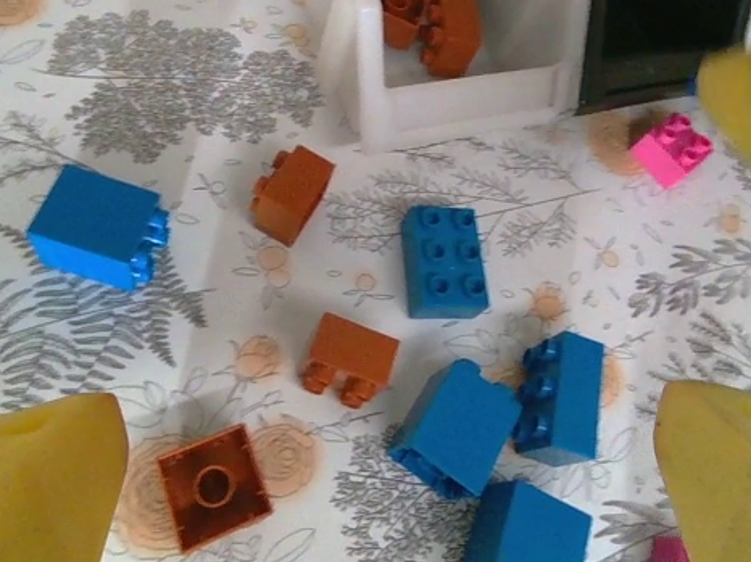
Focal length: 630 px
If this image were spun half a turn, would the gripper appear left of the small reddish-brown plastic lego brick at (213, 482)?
yes
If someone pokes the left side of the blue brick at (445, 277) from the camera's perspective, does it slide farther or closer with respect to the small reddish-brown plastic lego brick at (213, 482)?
farther
